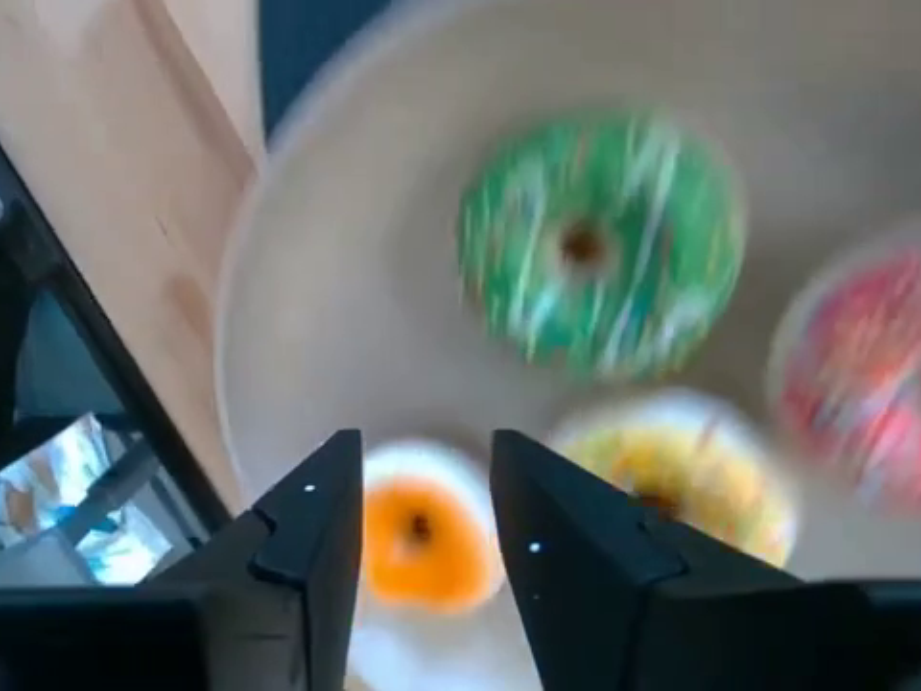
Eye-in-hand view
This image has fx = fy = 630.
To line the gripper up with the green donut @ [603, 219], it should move 26 millimeters to the right and 40 millimeters up.
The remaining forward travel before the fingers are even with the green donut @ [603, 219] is 7 millimeters.
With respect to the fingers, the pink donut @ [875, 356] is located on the right.
